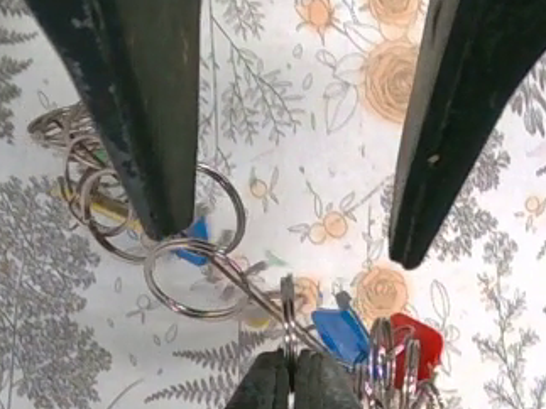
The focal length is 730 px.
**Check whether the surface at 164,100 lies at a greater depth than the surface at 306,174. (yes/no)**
no

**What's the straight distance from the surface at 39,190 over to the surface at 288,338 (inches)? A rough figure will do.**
6 inches

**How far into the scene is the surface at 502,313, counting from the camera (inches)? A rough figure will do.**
15 inches

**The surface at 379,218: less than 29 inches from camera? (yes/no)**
yes

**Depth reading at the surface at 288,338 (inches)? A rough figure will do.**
14 inches

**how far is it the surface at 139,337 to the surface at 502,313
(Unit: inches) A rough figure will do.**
7 inches

